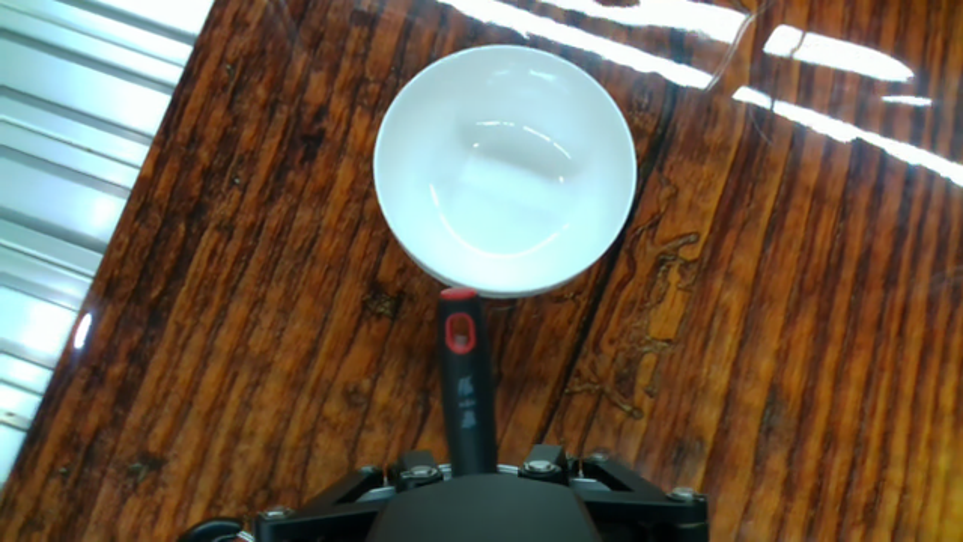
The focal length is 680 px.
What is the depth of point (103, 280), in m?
0.447
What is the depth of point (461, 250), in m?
0.444
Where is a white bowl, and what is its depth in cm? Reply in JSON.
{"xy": [504, 166], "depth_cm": 46.4}
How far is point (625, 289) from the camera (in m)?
0.462
